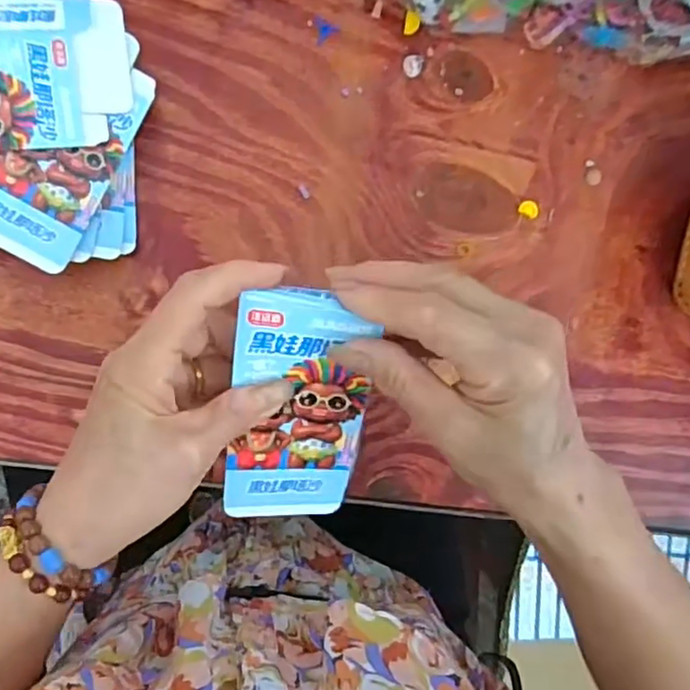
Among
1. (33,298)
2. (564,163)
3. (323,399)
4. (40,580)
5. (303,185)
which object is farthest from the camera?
(564,163)

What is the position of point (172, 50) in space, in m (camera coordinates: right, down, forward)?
(-0.112, -0.180, 0.400)

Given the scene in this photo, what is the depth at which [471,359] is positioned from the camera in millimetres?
247

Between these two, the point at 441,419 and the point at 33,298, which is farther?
the point at 33,298

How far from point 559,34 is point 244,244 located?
24.2 centimetres

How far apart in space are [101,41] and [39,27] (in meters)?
0.03

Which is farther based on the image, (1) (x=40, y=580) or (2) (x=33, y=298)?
(2) (x=33, y=298)

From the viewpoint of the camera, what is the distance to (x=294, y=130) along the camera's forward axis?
0.41m

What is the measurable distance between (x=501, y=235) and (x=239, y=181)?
0.18m

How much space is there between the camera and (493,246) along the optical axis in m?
0.44

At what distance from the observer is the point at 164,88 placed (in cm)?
39.9

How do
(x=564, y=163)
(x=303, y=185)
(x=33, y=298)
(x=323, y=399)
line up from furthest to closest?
1. (x=564, y=163)
2. (x=303, y=185)
3. (x=33, y=298)
4. (x=323, y=399)

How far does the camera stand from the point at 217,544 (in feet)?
1.36

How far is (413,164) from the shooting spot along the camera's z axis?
434mm

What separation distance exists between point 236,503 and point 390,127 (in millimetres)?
266

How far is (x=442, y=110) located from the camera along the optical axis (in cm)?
44.1

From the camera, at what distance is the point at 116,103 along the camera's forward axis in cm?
36.9

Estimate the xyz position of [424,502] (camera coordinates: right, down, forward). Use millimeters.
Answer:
(52, 112, 423)

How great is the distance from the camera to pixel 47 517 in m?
0.24

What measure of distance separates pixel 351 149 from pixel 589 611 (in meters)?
0.30

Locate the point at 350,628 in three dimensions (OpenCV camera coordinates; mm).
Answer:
(2, 133, 272)

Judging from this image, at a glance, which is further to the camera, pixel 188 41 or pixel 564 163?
pixel 564 163

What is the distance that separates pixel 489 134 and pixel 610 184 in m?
0.09
